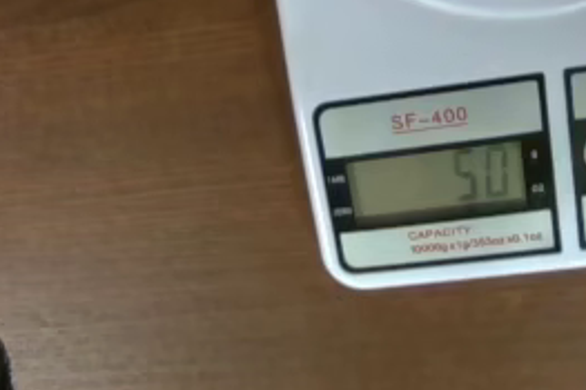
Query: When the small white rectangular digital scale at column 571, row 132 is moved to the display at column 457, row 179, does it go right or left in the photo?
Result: left
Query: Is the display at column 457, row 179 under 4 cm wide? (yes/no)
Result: yes
